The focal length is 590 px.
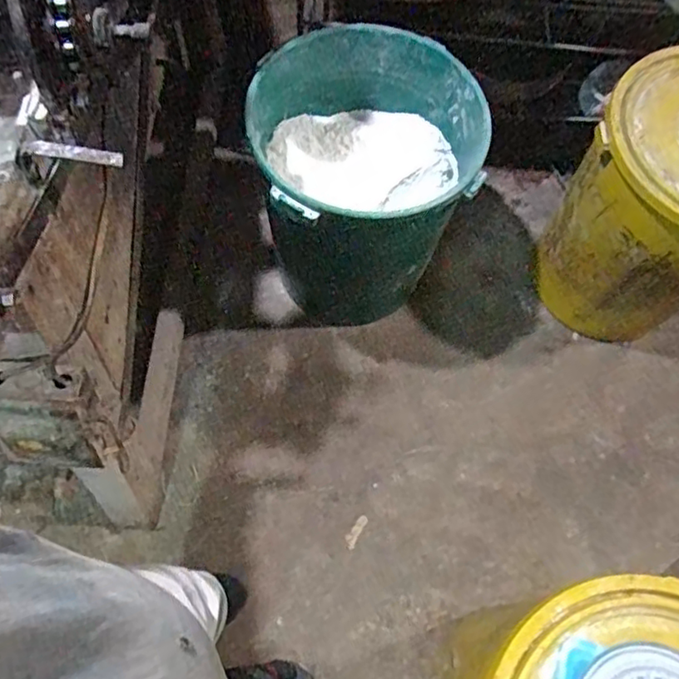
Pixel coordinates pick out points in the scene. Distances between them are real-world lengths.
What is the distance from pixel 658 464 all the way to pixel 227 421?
1.04m

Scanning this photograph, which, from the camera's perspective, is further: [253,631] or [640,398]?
[640,398]

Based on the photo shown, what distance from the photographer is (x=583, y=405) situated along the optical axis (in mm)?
1476

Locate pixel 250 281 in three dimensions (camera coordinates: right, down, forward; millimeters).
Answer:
(-244, -159, 1629)

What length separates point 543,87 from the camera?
1.51 m

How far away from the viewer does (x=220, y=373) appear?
1.47 metres

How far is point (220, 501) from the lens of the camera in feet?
4.45

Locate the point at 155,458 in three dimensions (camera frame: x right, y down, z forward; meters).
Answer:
(-0.380, 0.245, 1.223)

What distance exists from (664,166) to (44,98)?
3.281 ft

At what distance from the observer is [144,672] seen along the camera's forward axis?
11.86 inches

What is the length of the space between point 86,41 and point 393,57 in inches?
29.50

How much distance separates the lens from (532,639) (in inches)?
29.33

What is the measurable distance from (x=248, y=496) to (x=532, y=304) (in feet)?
2.90

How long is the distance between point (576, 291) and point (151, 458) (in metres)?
1.04

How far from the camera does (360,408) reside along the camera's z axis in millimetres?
1448

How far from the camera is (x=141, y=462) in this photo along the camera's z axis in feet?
3.83

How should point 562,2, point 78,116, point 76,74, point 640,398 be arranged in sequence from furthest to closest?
point 640,398 > point 562,2 > point 78,116 > point 76,74

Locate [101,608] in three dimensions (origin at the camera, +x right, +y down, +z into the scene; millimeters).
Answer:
(-123, 139, 306)

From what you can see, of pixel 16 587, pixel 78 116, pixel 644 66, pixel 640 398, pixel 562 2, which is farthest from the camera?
pixel 640 398

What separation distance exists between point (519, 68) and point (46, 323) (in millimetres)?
1265

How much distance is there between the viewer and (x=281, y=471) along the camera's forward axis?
138.8 cm

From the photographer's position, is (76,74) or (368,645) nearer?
(76,74)

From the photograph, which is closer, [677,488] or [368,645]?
[368,645]
